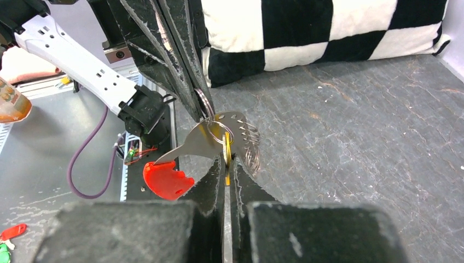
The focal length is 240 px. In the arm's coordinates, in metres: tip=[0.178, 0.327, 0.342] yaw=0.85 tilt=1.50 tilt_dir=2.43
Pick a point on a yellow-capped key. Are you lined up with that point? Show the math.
Yellow-capped key: at (226, 147)
Spot straight below the gripper: (228, 158)
Gap right in the image ≈ 0.001 m
Gap up in the image ≈ -0.001 m
Image right, in the arm's axes = (cos(yaw), sin(yaw)) = (cos(0.85), sin(0.85)) = (0.660, 0.751)
Image up, in the arm's axes = (-sin(yaw), cos(yaw)) = (-0.751, 0.660)
Move = gap right * image right + gap up * image up = 0.001 * (0.660, 0.751) + (-0.001) * (-0.751, 0.660) = (0.001, 0.000) m
Goal = tip + move = (0.178, 0.327) + (0.001, 0.000) = (0.179, 0.327) m
Distance to move = sqrt(0.001^2 + 0.000^2) = 0.001 m
Lined up (within 0.02 m)? 0.001 < 0.02, so yes
